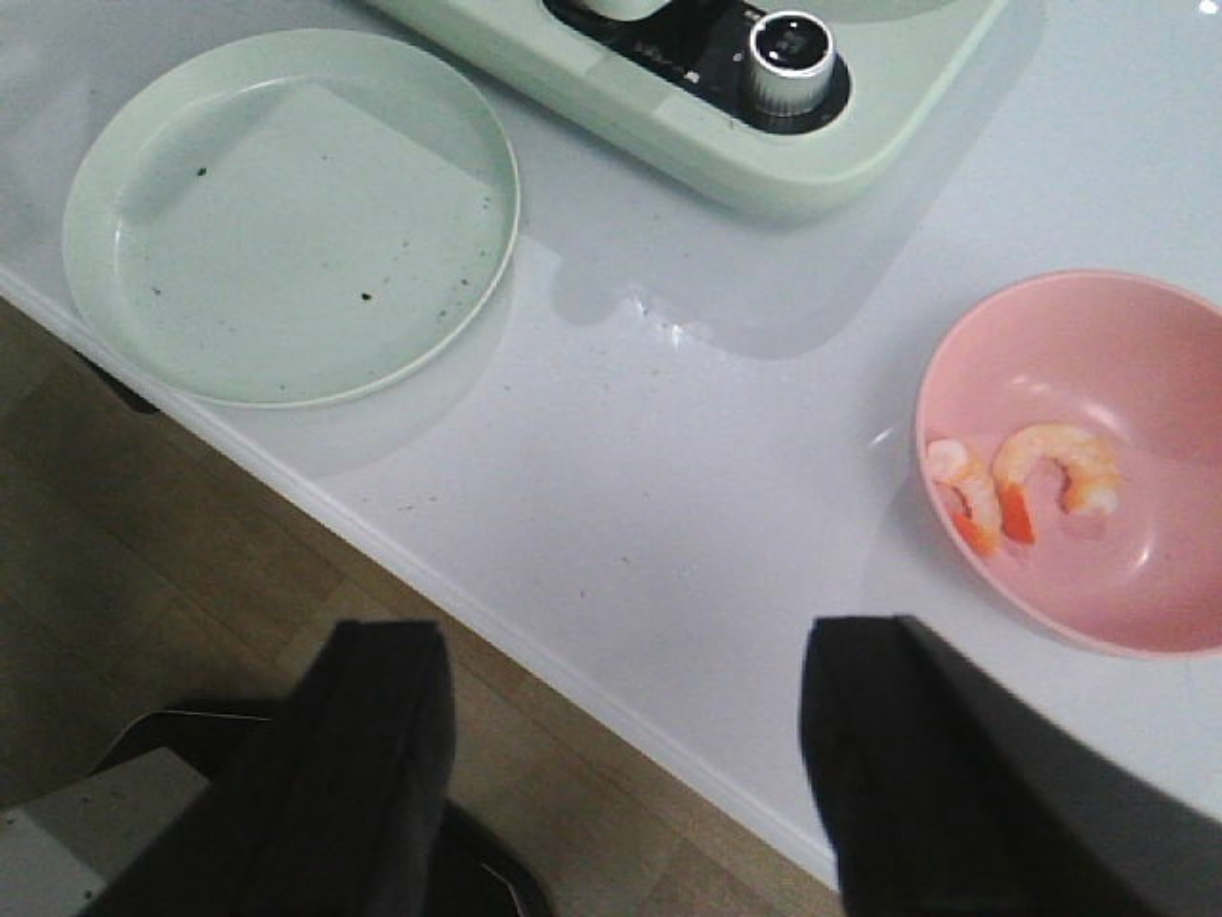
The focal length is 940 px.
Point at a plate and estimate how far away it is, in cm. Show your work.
Location: (291, 218)
Endpoints: (65, 217), (516, 217)
Size in the image = 516 − 65 = 451 px
True size ≈ 18.5 cm
Depth = focal length × true size / size in the image = 940 × 18.5 / 451 = 38.6 cm
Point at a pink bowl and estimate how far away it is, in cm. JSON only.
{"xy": [1114, 354], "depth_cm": 35.2}
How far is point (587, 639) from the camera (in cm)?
34.6
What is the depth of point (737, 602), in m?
0.352
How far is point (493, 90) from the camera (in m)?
0.437
